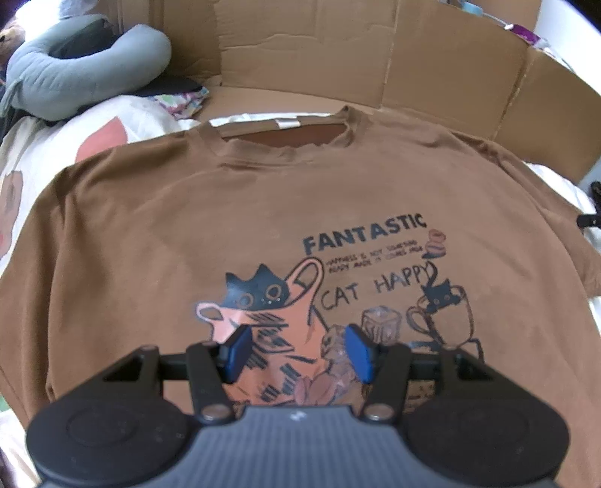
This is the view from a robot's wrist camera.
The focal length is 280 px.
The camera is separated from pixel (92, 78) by 0.226 metres.
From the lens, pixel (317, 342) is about 0.171 metres away.
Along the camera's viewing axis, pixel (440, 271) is 0.204 metres out.
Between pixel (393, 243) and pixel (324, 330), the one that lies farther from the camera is pixel (393, 243).
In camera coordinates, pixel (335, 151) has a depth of 0.279 metres.
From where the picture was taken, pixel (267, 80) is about 0.420 metres away.
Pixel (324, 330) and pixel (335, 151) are 0.194 metres apart.
